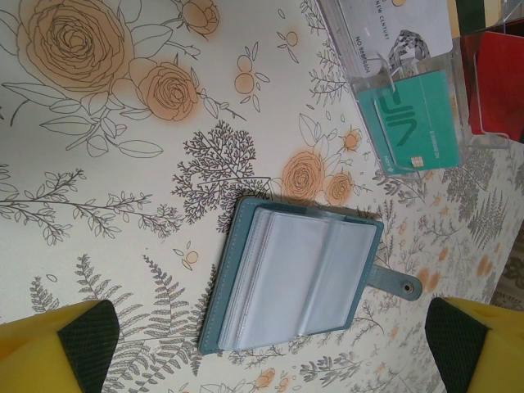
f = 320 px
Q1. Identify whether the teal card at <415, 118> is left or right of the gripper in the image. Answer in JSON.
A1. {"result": "right"}

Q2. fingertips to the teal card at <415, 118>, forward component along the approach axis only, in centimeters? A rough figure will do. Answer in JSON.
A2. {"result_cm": 16}

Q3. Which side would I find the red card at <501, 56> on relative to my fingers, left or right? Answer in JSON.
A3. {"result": "right"}

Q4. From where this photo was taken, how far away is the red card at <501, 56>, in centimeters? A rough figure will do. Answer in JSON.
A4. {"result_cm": 19}

